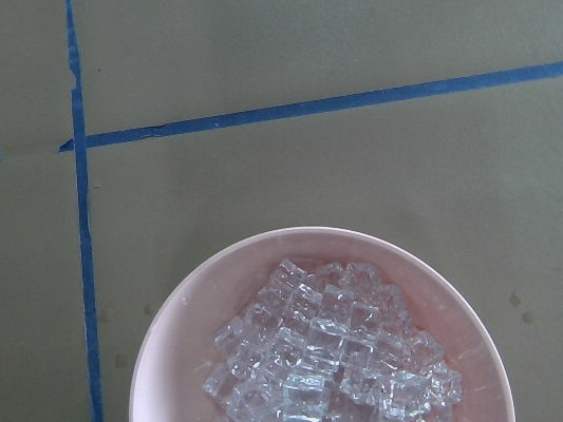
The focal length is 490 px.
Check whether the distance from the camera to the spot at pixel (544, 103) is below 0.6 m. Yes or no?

yes

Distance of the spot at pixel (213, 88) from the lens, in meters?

0.382

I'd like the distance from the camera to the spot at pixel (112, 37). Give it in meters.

0.397

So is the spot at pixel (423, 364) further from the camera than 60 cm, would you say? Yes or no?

no

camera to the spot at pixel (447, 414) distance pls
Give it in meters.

0.298

